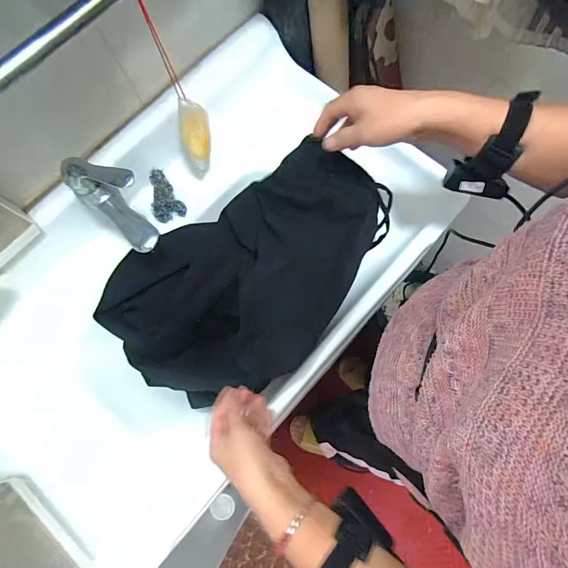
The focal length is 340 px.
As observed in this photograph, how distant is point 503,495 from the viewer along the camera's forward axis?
16.2cm

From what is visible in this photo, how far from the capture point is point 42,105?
51.2 cm

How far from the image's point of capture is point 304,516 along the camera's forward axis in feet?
1.001

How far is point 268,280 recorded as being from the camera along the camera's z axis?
21.41 inches

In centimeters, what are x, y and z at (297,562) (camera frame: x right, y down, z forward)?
(1.3, 24.8, 29.0)

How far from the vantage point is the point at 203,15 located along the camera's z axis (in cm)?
54.4

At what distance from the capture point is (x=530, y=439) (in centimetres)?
16.1

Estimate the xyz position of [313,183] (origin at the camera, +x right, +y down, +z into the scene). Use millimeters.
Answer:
(43, -140, 498)

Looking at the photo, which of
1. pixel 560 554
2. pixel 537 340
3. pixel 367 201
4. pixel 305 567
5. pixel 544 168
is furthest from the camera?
pixel 367 201

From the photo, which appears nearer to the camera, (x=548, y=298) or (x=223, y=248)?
(x=548, y=298)

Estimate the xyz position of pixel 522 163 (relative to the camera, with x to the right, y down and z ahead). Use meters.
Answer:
(0.241, -0.121, 0.342)

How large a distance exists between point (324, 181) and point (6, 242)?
1.432 ft

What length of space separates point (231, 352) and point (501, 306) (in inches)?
15.00

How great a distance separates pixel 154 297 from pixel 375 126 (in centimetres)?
40.4

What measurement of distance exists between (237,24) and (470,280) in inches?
21.80

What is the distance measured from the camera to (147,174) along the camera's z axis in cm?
61.1

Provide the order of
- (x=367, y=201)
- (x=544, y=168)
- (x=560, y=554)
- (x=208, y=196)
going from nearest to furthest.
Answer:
1. (x=560, y=554)
2. (x=544, y=168)
3. (x=367, y=201)
4. (x=208, y=196)

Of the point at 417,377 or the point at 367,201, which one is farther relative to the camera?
the point at 367,201

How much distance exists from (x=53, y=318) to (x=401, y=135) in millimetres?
572

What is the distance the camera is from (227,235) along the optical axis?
0.594 metres

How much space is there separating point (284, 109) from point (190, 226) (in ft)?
0.904

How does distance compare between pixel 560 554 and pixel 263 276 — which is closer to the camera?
pixel 560 554

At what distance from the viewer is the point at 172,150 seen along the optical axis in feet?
2.006
